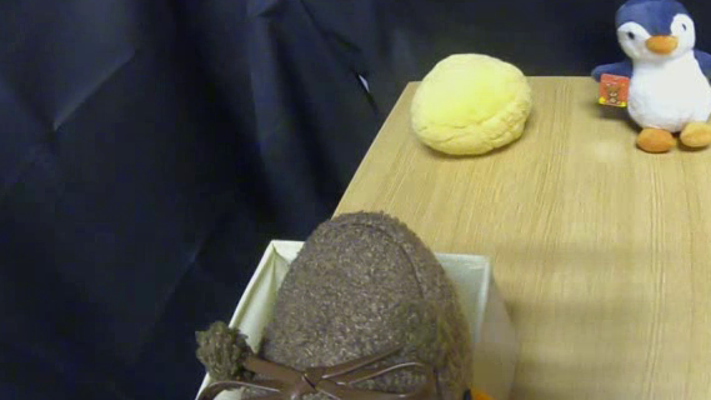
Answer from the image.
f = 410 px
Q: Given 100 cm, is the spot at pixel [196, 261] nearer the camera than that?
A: Yes
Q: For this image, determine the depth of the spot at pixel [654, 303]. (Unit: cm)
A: The depth is 30.1 cm.
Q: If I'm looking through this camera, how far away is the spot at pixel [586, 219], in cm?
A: Around 40.0 cm.
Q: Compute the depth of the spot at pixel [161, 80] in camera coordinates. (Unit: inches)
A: The depth is 27.1 in.
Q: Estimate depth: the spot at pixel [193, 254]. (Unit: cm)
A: That's 77.4 cm.
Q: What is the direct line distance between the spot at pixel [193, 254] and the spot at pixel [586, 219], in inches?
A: That's roughly 27.5 in.
